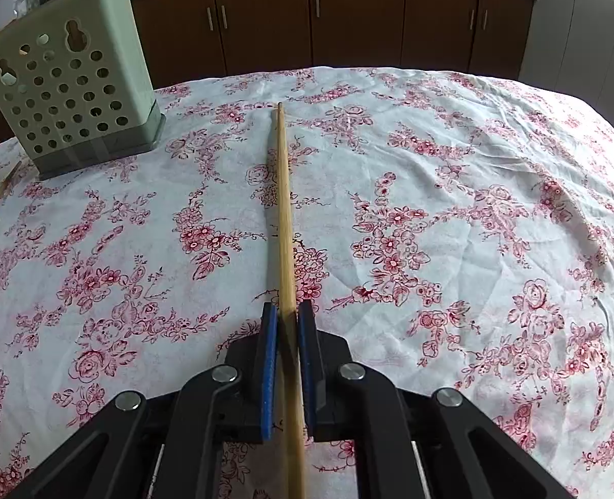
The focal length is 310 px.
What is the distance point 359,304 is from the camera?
0.442ft

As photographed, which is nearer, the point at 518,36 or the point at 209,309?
the point at 209,309

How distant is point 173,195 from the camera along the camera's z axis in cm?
18.1

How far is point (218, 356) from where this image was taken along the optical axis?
0.121m

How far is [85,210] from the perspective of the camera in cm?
17.5

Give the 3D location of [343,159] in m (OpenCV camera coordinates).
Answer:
(0.025, -0.058, 0.199)

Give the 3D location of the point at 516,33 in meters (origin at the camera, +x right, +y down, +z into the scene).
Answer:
(1.091, -1.059, 1.041)

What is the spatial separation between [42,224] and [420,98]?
13.42 inches

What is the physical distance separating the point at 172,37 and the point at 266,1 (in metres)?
0.417

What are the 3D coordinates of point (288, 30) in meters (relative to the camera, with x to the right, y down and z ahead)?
(-0.061, -0.892, 1.064)

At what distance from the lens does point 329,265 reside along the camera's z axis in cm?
14.7

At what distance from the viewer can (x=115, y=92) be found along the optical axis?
17.1 centimetres

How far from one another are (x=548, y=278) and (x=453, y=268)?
6.3 centimetres

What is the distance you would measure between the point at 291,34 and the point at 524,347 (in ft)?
4.421

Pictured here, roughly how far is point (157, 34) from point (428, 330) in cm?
141.4

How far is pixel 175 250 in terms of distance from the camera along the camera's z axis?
154 mm

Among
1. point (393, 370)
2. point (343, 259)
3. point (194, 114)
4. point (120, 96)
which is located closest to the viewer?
point (393, 370)

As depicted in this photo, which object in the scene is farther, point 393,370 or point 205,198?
point 205,198

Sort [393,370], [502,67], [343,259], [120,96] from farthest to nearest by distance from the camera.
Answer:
[502,67] > [120,96] > [343,259] > [393,370]

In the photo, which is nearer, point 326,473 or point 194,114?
point 326,473

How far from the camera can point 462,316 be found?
12.8 cm

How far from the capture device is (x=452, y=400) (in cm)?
6.8

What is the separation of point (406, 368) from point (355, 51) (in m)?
1.395
